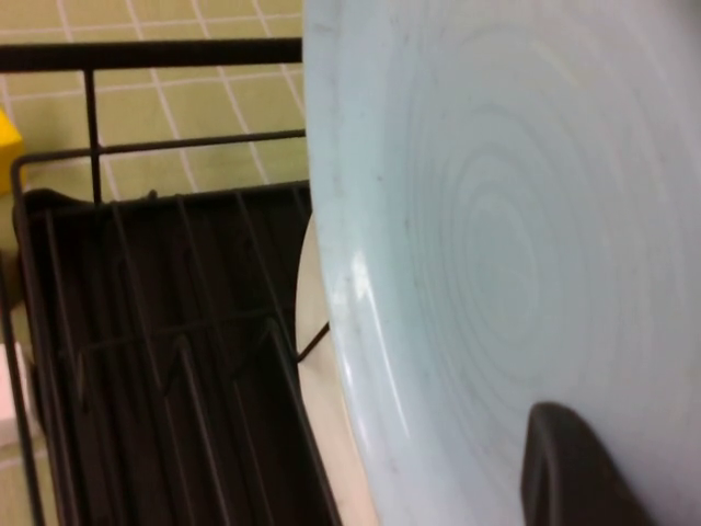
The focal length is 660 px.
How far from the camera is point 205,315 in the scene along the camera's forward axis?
302 mm

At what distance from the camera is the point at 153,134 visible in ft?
1.183

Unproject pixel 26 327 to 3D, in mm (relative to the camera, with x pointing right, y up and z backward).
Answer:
(-136, -21, -283)

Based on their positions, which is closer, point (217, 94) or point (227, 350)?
point (227, 350)

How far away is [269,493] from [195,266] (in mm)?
110

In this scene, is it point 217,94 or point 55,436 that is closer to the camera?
point 55,436

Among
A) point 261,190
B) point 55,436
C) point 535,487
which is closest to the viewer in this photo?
point 535,487

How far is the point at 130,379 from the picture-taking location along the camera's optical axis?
279 mm

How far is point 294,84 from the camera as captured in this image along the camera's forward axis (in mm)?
406

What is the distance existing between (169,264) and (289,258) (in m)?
0.059

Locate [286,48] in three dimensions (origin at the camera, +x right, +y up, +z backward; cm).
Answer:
(-2.4, 8.8, -25.7)

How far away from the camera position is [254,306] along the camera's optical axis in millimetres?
313

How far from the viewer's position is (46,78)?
0.358 m

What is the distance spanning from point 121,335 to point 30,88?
157 mm

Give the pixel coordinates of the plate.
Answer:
[515, 242]

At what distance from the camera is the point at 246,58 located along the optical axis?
25.2 cm

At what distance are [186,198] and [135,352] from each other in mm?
86

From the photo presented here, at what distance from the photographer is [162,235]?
31.9 cm
